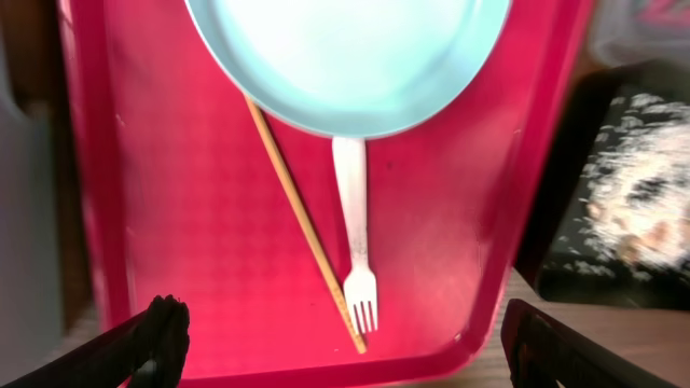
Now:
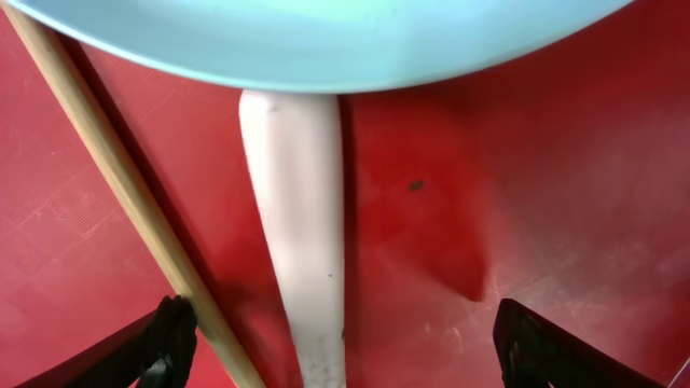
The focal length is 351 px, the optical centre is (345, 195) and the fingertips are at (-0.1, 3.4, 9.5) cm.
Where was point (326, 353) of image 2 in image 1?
[360, 236]
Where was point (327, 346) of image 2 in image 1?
[360, 232]
